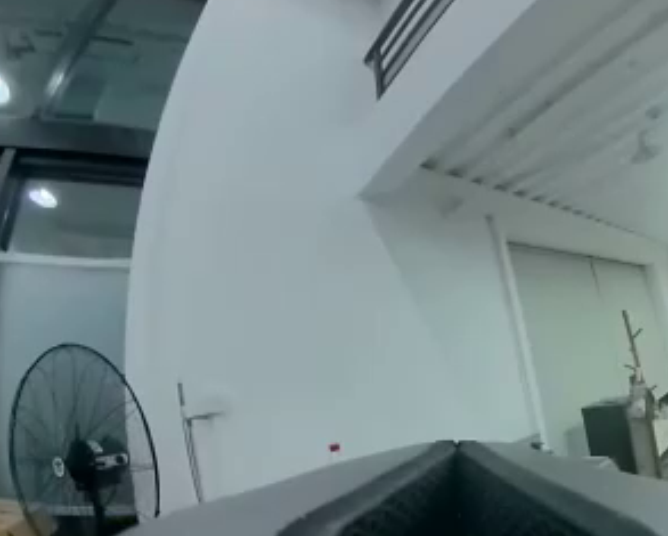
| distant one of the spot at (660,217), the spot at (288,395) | the spot at (660,217) |
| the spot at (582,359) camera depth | 8 feet |
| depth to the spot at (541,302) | 8 feet |
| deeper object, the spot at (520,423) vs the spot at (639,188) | the spot at (639,188) |
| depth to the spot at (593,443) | 6 feet |
